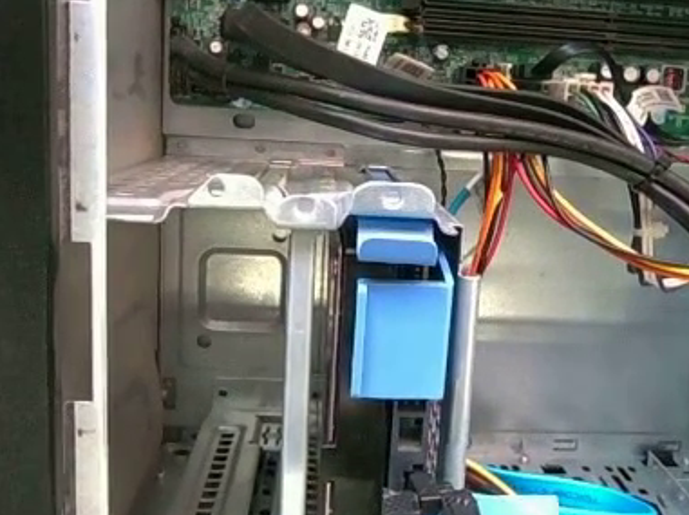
I wonder if the spot at pixel (x=509, y=230) is further away from the camera than the disk @ (x=402, y=329).
yes
How far does the spot at pixel (x=176, y=503) lie from the point of view of this shot? Answer in centimetres. Number only.
24.9
Does the spot at pixel (x=420, y=452) lie farther from the camera than the drive cage @ (x=225, y=304)?
no
Tell me the distance from the viewpoint to the spot at pixel (x=46, y=42). Answer in centimetres. Number only.
12.4
